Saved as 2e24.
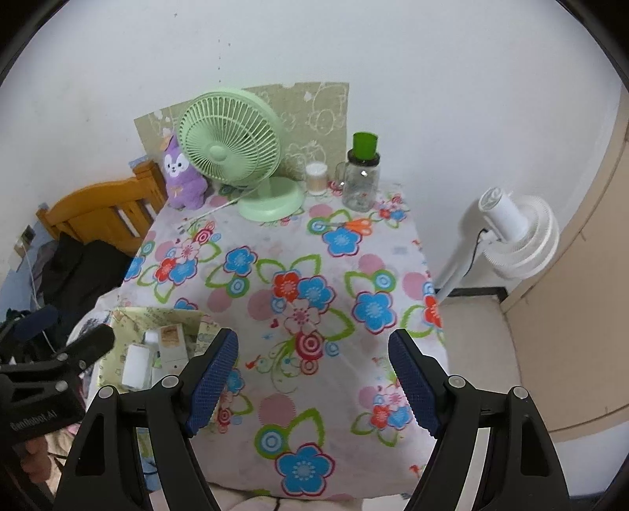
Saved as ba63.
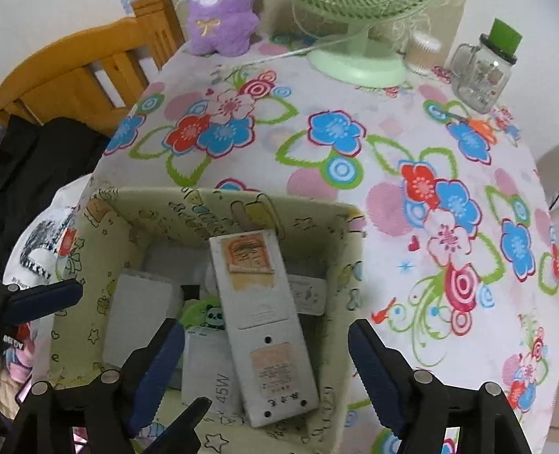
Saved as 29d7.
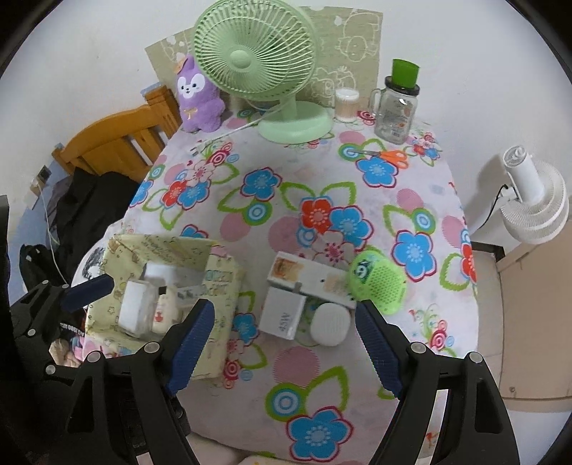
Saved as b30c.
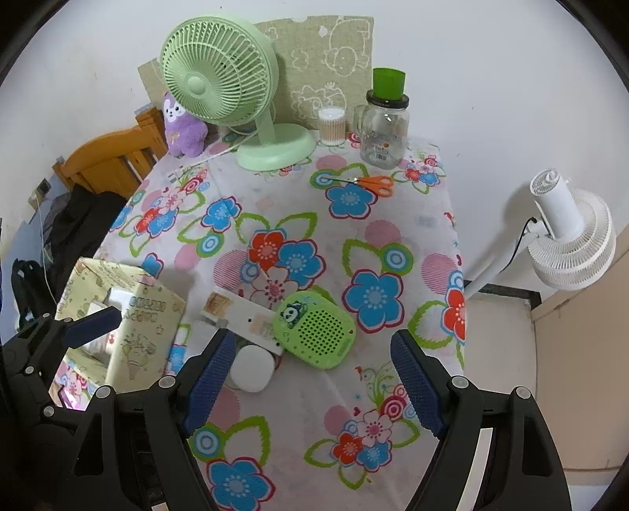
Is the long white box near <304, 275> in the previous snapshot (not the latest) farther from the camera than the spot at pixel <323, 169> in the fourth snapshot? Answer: no
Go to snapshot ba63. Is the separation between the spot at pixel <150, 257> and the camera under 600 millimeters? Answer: yes
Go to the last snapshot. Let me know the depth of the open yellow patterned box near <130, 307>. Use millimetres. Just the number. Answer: 209
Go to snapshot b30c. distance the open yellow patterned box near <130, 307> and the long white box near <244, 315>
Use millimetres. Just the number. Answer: 138
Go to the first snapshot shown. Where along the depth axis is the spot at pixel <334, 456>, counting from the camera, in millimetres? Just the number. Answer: 276
